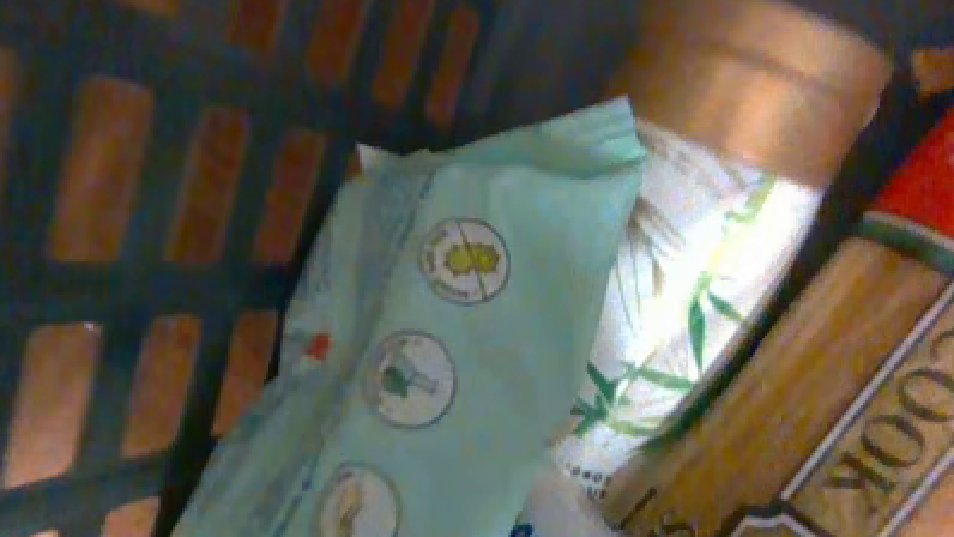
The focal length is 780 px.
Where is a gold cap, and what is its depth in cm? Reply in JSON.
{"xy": [753, 77], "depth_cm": 13.5}
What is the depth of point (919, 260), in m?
0.132
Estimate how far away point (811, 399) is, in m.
0.139
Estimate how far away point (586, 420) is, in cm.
15.1
